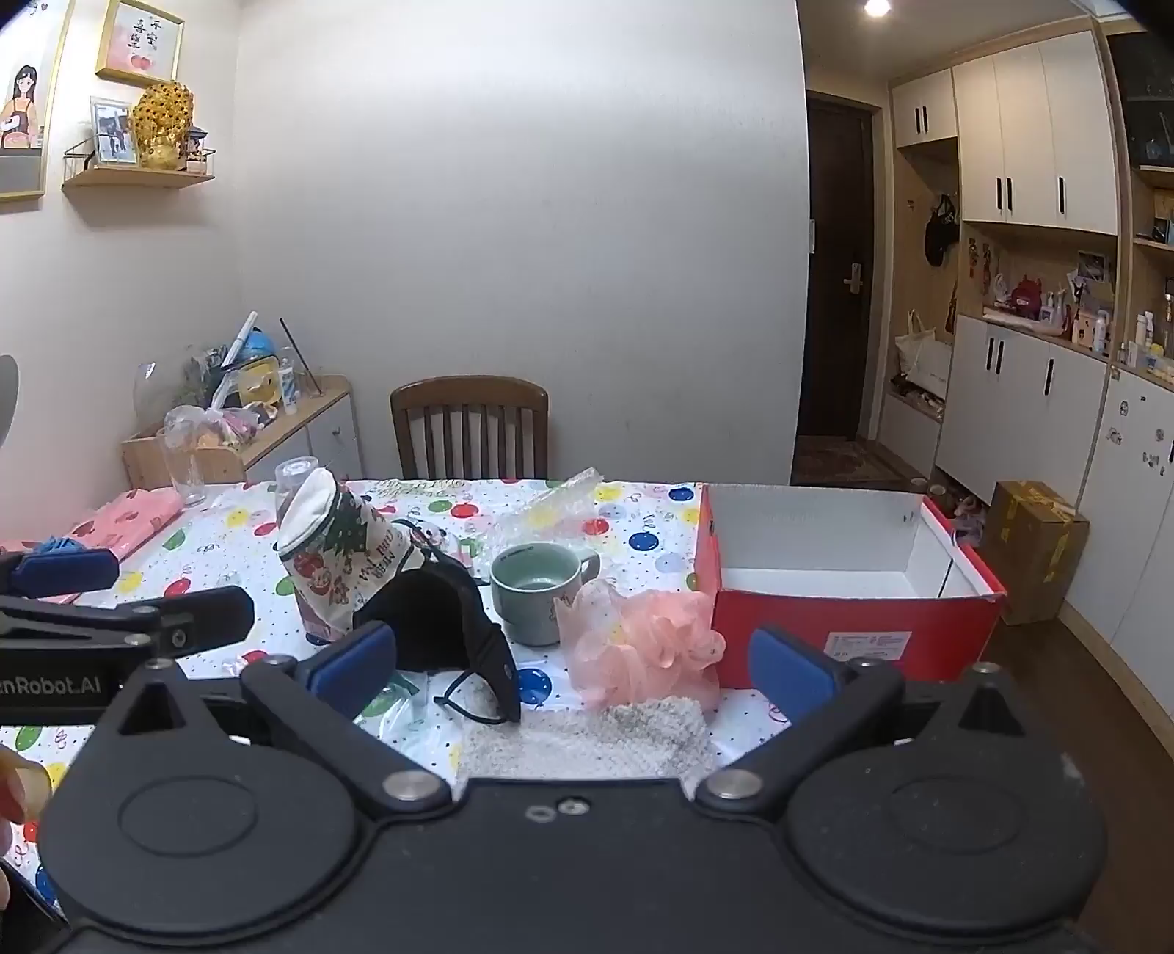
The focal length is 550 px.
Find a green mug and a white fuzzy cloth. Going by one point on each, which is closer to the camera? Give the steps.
Green mug: at (532, 574), depth ≈ 55.8 cm
White fuzzy cloth: at (662, 737), depth ≈ 35.7 cm
Depths: 35.7 < 55.8
Closer to the camera: white fuzzy cloth
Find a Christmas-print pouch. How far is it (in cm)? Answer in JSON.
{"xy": [340, 551], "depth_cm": 46.9}
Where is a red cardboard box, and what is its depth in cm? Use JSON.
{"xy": [853, 571], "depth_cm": 60.2}
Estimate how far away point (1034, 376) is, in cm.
156.9
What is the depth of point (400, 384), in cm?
146.0
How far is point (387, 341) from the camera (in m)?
1.405
